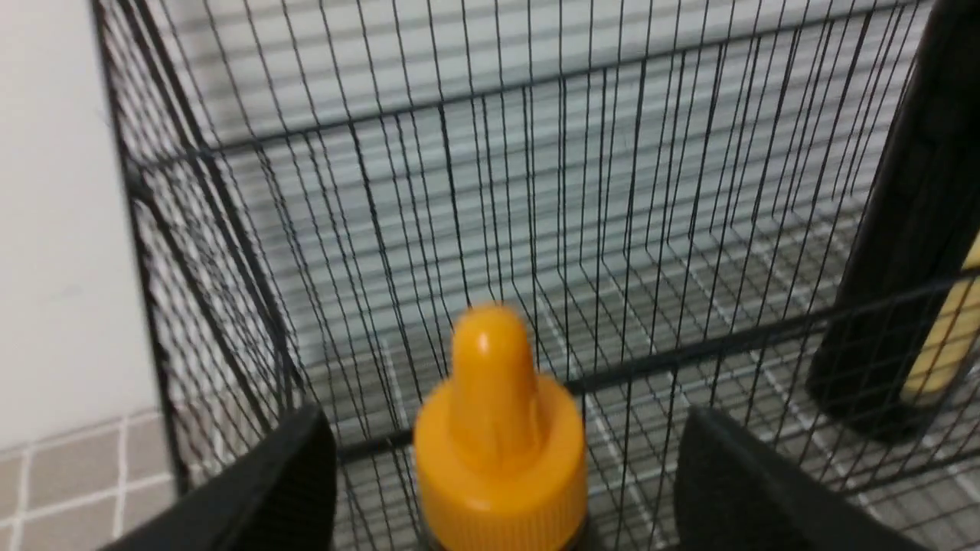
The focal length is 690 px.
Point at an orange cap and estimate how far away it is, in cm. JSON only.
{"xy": [498, 429], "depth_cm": 11.2}
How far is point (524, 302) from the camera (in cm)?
41.4
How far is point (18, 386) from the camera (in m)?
0.342
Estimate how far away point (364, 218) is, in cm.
33.1
